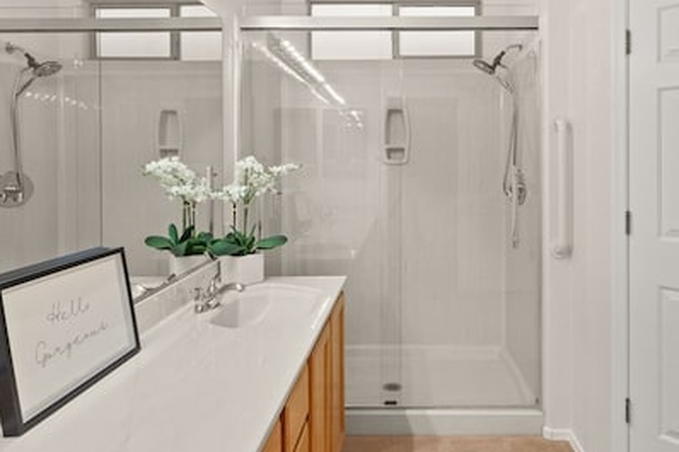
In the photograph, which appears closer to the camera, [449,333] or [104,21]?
[104,21]

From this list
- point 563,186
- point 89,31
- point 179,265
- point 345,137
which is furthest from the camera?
point 345,137

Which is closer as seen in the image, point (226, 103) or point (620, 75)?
point (620, 75)

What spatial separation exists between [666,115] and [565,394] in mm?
1432

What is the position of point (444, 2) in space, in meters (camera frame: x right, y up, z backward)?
(0.77, 1.64, -3.59)

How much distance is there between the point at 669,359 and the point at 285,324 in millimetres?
1547

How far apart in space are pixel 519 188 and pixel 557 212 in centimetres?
29

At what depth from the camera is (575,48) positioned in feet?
7.35

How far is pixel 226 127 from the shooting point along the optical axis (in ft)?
8.48

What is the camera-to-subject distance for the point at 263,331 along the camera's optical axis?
67.6 inches

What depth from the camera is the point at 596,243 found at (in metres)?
2.23

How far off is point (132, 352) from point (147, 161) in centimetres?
63

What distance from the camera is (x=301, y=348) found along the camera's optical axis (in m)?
1.55

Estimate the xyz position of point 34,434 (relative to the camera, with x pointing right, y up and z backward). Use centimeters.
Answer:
(-57, -39, -112)

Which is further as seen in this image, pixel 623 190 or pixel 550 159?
pixel 550 159

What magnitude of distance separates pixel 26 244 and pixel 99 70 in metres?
0.51

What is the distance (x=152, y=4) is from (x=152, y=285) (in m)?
0.96

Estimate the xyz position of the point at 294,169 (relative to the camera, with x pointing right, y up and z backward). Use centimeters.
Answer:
(-22, 29, -268)

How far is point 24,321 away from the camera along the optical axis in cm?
114

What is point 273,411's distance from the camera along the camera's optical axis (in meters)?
1.16

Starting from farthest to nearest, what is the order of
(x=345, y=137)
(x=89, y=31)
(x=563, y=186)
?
(x=345, y=137), (x=563, y=186), (x=89, y=31)

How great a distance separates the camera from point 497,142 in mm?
2676

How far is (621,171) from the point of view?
2065 millimetres
